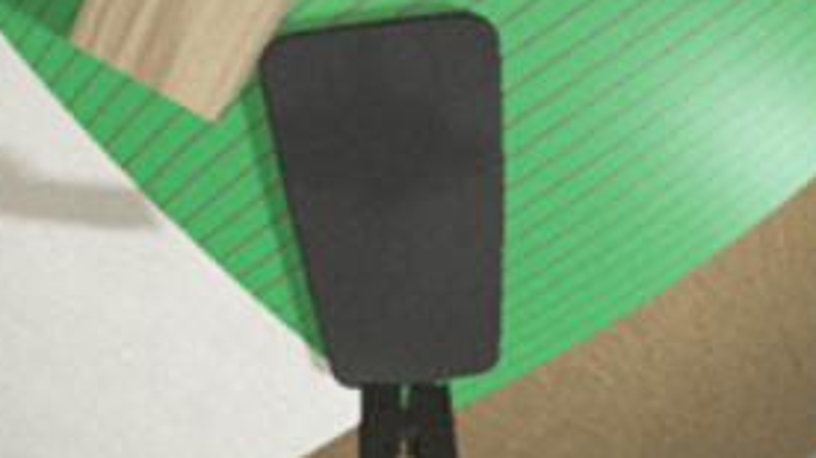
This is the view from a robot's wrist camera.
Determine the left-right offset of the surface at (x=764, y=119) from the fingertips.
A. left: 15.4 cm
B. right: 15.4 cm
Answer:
B
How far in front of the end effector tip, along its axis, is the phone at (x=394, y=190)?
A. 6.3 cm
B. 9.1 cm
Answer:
A
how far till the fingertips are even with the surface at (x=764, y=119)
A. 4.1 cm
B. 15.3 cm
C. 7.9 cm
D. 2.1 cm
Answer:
C
